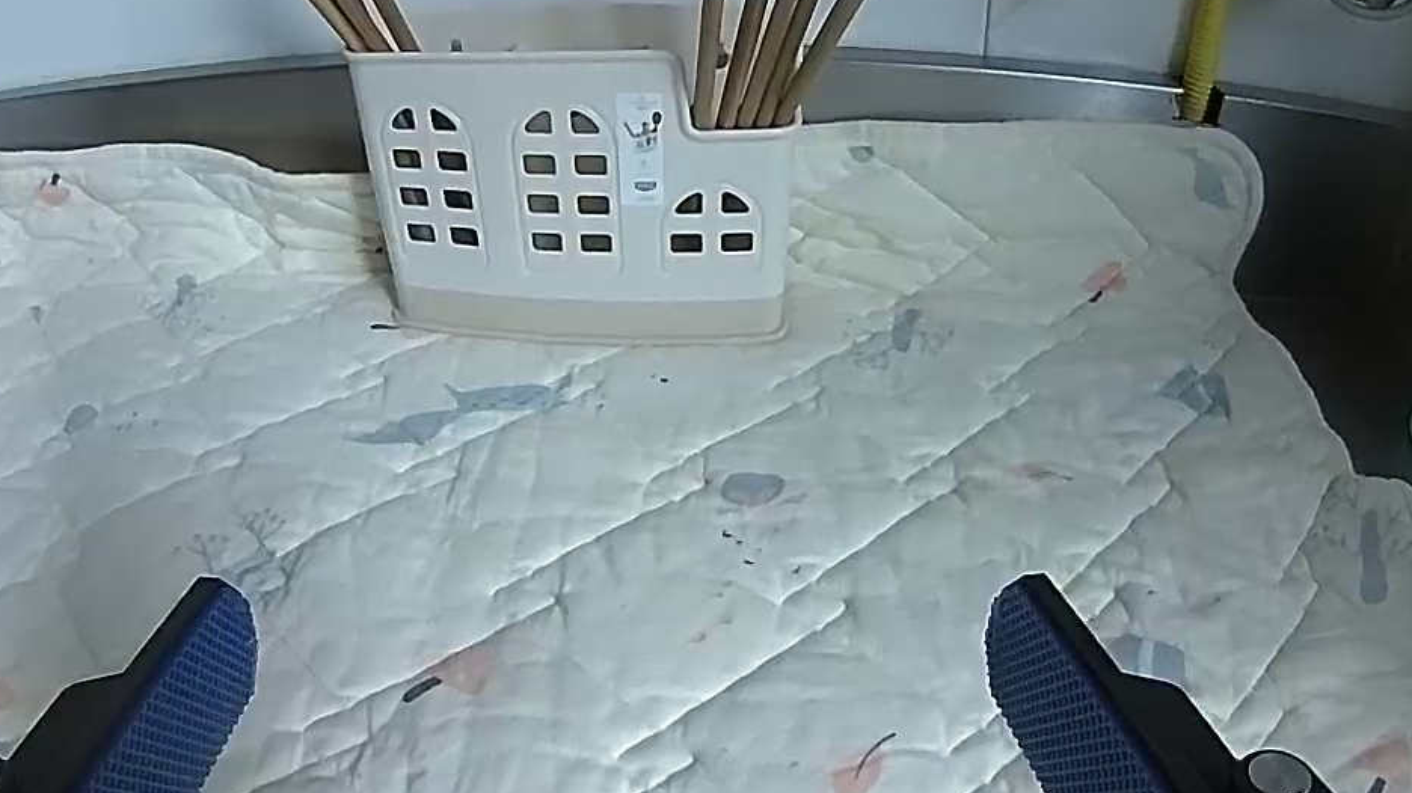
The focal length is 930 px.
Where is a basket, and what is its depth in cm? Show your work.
Pixel: (545, 190)
Edge pixels: (376, 195), (791, 195)
Span in the image = 791 - 376 = 415 px
True span: about 18.6 cm
Distance = focal length * true span / span in the image = 930 * 18.6 / 415 = 41.7 cm
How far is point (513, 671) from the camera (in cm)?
27.5
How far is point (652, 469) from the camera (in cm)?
35.5
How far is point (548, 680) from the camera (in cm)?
27.2
